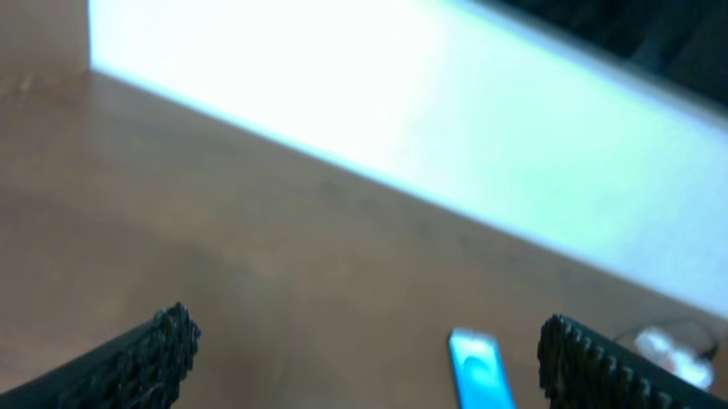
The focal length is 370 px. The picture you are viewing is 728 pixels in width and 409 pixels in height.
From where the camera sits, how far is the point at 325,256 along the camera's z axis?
0.561 meters

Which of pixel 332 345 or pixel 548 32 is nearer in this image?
pixel 332 345

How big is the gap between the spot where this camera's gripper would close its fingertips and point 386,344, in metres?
0.410

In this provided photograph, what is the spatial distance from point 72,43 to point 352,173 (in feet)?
1.846

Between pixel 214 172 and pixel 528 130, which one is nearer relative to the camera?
pixel 214 172

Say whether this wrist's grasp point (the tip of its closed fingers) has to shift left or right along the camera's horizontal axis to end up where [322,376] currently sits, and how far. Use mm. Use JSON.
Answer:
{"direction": "left", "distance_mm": 50}

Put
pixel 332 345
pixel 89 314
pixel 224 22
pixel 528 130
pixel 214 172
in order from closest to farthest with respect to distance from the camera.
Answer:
pixel 89 314 → pixel 332 345 → pixel 214 172 → pixel 224 22 → pixel 528 130

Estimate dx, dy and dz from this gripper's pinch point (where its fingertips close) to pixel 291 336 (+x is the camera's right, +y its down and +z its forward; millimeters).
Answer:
(-89, 123, 340)

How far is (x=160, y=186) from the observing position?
1.783ft

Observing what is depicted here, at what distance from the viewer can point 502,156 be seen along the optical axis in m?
0.743

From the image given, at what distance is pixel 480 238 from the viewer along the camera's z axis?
2.513ft

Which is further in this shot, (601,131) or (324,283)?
(601,131)

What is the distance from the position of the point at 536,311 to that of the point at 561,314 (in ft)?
0.199

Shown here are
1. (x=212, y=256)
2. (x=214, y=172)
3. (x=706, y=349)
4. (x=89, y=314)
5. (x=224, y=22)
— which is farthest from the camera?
(x=706, y=349)

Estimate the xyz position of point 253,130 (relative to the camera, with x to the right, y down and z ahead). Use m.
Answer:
(-0.236, -0.154, 0.762)

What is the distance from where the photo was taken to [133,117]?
647 millimetres

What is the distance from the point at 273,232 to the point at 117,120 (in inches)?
13.63

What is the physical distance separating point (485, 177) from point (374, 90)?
0.953 feet

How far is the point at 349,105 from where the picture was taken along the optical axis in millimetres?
718

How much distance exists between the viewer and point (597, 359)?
0.074 metres

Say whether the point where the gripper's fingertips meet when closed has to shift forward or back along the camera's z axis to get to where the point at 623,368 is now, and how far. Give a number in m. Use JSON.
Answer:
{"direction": "back", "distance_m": 0.028}

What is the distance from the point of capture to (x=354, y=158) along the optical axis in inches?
30.55

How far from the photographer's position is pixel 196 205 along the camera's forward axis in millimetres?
541

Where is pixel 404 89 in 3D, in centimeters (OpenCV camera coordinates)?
(6.9, -21.7, 69.3)

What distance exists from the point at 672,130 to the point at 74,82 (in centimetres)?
110.9

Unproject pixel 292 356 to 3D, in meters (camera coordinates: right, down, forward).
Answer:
(-0.085, 0.172, 0.418)

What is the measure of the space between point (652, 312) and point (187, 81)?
108.4 centimetres
